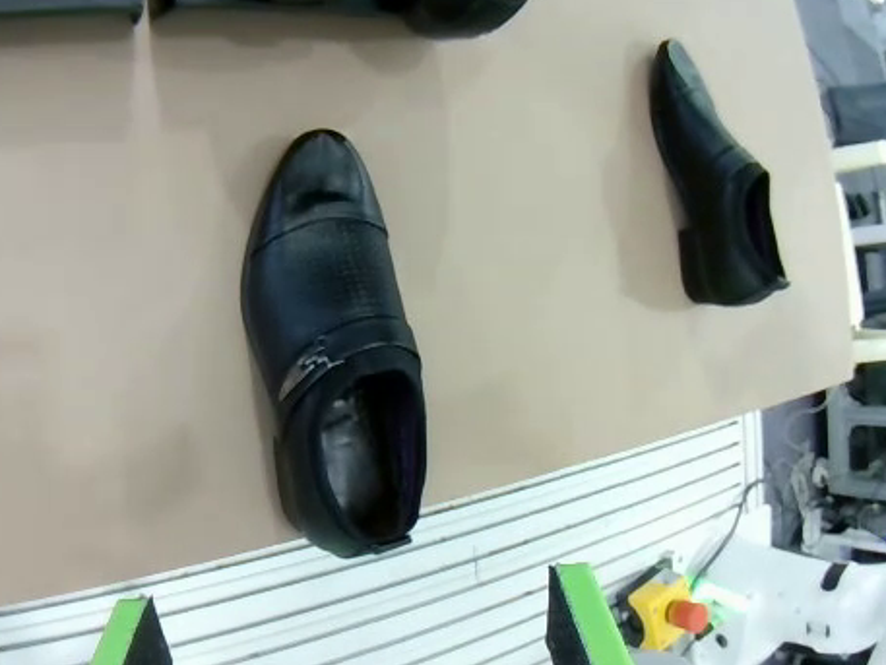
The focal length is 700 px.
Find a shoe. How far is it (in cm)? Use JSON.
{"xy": [334, 371], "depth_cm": 39.4}
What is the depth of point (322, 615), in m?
0.640
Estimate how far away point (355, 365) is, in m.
0.393
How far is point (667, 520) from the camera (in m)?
0.832
